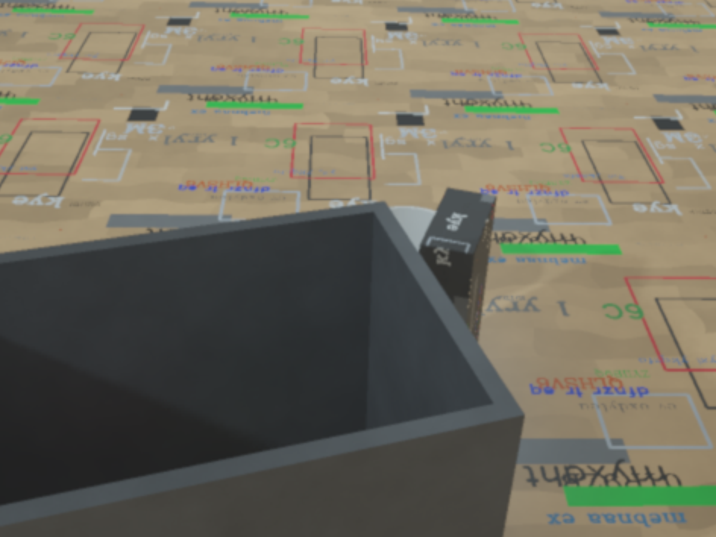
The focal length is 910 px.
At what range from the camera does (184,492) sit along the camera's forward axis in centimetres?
37.2

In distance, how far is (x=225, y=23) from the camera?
145.1 cm

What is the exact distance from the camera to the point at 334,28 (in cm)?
144.8

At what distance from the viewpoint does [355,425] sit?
652mm

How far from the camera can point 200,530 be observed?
38.7 cm

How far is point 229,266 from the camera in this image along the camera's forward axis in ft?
1.793

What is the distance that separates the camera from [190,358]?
575 mm

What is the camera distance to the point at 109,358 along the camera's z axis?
557mm

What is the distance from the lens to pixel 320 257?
563 millimetres
